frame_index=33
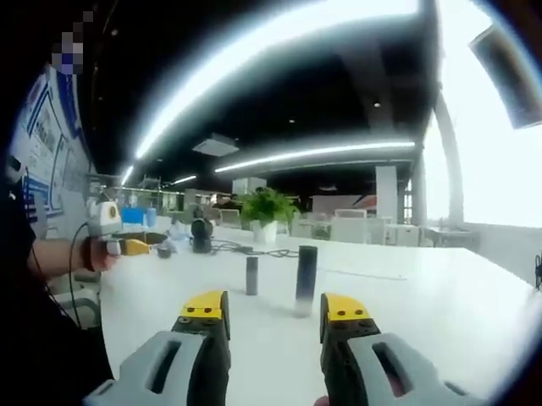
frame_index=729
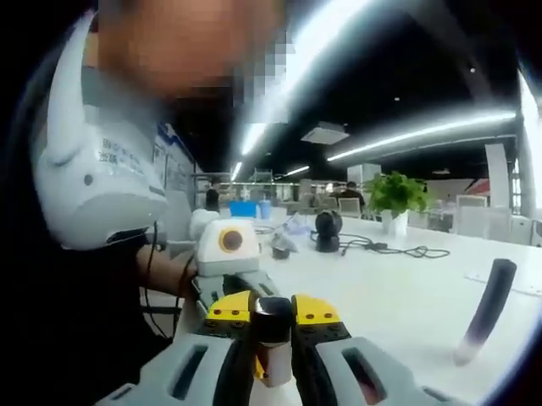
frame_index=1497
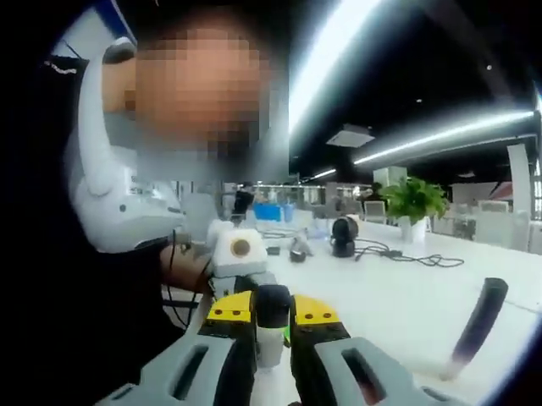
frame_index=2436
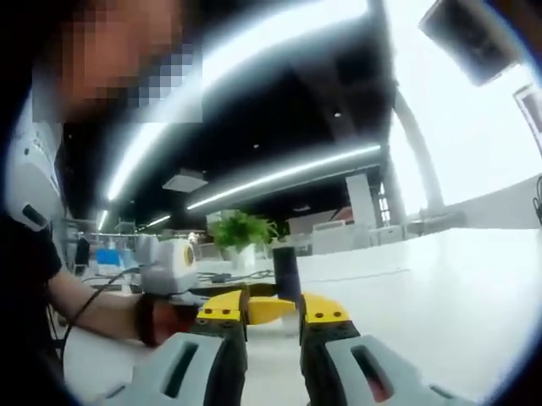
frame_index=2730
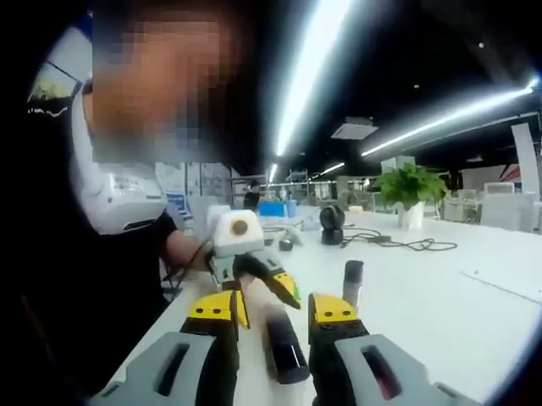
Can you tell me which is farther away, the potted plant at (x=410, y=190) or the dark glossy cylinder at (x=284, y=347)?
potted plant

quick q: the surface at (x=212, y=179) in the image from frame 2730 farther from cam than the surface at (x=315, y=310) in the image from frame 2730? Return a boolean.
True

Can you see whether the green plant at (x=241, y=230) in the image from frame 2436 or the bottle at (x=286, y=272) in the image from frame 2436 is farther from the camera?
green plant

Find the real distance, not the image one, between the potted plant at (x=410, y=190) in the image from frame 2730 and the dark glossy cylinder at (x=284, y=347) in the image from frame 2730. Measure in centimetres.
79.6

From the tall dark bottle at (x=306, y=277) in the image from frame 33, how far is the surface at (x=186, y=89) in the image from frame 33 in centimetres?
307.0

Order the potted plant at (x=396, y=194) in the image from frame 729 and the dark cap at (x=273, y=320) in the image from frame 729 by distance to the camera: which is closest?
dark cap

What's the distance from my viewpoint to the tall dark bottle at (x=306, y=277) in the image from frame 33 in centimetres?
26.9

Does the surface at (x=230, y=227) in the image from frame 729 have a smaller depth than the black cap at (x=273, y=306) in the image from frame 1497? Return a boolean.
False

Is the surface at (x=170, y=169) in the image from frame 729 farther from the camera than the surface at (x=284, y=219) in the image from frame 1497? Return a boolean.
True

